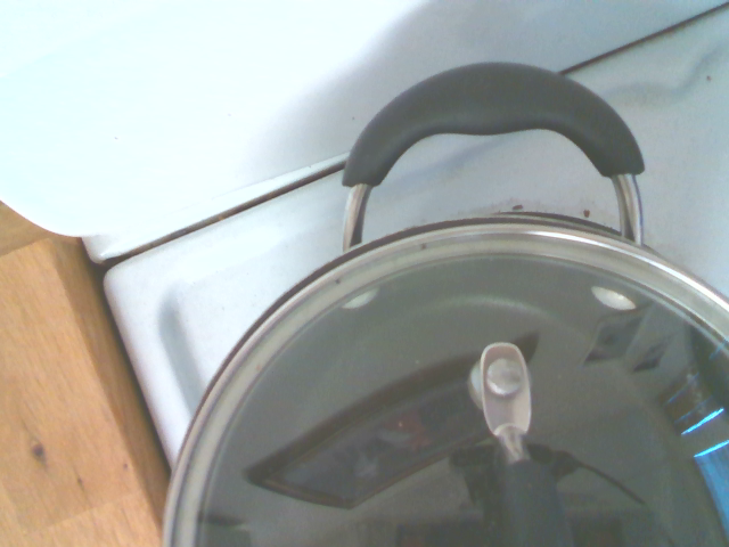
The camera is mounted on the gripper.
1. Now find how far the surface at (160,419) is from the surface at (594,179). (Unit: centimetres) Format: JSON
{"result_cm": 20.7}
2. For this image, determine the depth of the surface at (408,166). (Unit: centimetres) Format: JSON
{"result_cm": 29.1}
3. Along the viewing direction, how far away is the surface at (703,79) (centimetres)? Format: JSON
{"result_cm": 28.6}
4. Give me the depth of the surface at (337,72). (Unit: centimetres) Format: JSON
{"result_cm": 23.9}
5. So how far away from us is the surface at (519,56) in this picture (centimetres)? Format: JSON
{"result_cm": 26.7}
